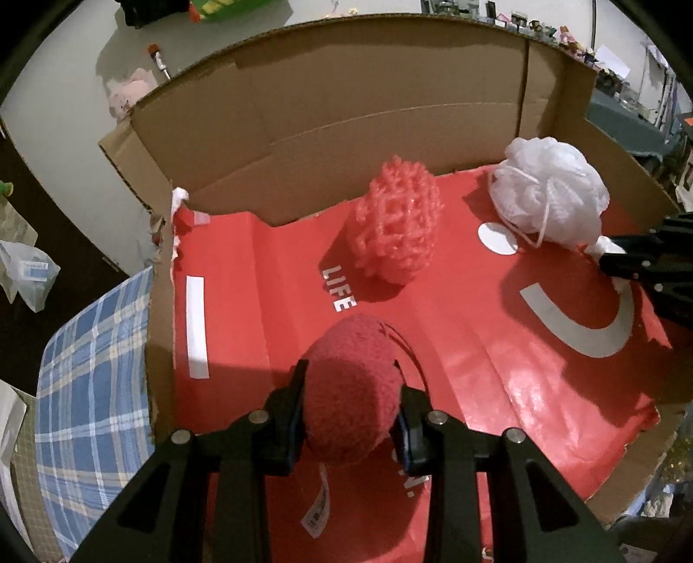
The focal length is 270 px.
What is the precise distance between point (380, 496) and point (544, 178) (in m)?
0.211

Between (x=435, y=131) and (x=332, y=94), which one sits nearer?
(x=332, y=94)

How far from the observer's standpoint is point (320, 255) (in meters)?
0.177

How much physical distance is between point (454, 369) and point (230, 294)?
0.128m

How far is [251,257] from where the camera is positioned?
15.5 centimetres

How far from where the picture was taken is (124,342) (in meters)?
0.172

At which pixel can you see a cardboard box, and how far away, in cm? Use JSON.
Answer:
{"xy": [347, 108], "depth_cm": 13.4}

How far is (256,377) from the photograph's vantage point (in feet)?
0.391

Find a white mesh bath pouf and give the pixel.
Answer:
(548, 191)

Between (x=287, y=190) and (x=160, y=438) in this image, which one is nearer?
(x=160, y=438)

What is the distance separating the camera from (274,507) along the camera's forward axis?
88 mm

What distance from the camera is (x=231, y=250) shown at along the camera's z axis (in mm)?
152

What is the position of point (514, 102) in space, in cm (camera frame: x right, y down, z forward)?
(14.1, -16.7, 14.3)

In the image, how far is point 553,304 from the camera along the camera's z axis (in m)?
0.133

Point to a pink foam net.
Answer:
[396, 221]

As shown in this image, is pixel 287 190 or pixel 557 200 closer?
pixel 557 200

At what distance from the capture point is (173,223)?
0.122 m

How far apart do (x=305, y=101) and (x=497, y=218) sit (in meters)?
0.156

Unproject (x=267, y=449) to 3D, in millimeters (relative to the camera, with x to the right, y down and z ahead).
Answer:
(-23, 44, 67)

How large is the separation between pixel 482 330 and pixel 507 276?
45 mm

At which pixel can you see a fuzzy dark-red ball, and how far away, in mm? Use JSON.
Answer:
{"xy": [351, 390], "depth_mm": 78}
